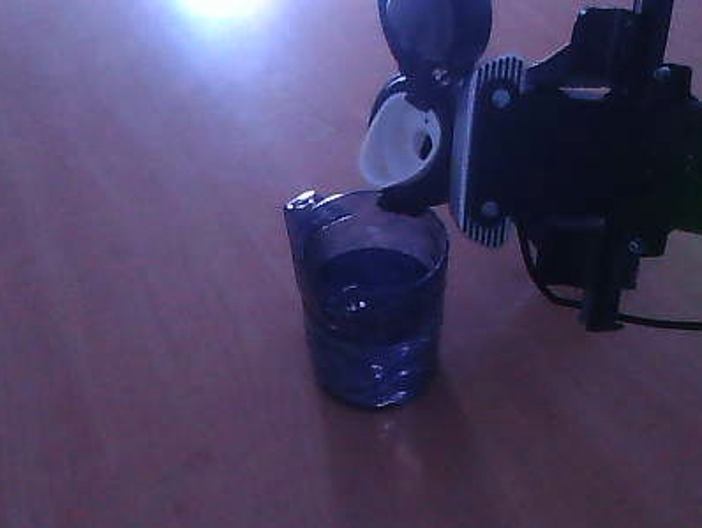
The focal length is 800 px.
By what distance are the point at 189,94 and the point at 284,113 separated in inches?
3.37

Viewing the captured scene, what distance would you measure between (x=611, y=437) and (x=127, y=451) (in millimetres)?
261

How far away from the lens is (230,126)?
0.646m

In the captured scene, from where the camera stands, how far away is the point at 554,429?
43.3 cm

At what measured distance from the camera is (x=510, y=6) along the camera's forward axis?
774 millimetres

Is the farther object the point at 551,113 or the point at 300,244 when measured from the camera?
the point at 300,244

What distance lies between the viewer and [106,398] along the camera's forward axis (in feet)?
1.532

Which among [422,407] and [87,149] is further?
[87,149]

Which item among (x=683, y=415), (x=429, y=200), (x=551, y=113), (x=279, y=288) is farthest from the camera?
(x=279, y=288)

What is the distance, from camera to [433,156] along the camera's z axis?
14.17 inches

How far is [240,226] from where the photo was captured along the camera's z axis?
564 millimetres

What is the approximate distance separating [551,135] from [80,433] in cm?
29.8

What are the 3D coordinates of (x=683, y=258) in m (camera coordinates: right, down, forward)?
(0.224, -0.004, 0.521)

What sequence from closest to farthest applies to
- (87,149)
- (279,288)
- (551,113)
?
(551,113) → (279,288) → (87,149)

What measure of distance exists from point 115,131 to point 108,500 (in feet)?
1.062

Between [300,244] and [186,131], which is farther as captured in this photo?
[186,131]

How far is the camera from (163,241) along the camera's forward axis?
0.557 metres

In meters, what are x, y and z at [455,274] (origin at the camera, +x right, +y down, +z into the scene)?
(0.069, 0.007, 0.520)

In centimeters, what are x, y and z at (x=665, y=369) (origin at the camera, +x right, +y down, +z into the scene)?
(18.5, 6.3, 45.7)

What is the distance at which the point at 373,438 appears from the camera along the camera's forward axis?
43.7 centimetres

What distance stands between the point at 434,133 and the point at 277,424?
7.41 inches

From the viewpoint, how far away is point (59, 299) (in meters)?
0.523

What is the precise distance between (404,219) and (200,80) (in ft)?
1.098
